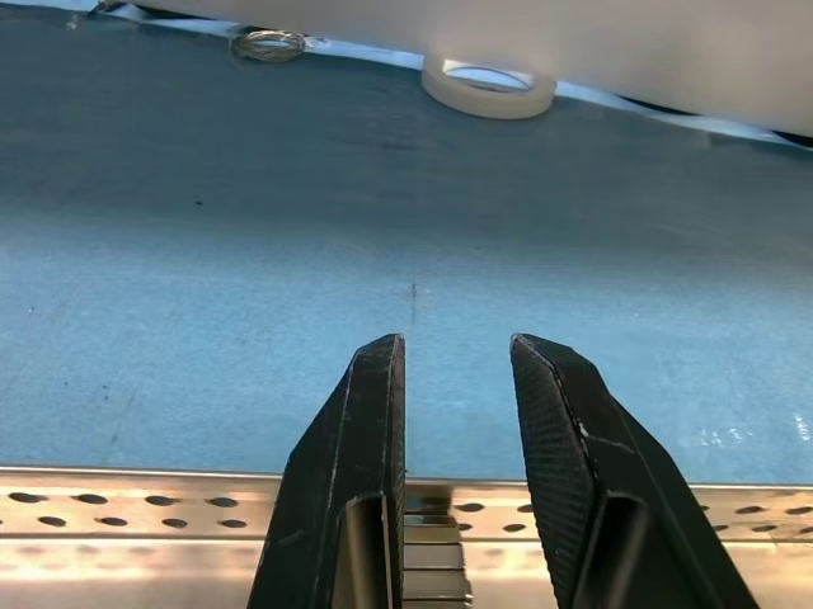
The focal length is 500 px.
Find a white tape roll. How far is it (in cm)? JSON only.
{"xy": [492, 104], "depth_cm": 33.5}
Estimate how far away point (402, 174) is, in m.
0.276
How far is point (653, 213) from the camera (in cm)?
28.0
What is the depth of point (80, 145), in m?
0.262
